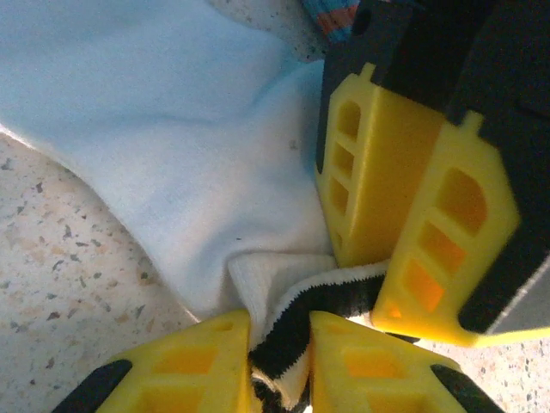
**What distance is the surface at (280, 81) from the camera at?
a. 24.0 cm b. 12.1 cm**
b.

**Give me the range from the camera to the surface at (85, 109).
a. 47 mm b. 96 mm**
b.

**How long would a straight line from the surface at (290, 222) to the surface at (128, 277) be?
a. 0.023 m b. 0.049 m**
b.

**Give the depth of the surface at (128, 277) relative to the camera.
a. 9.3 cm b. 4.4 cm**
a.

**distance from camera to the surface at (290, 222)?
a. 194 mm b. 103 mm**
b.

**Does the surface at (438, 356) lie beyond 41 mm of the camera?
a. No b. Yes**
b.

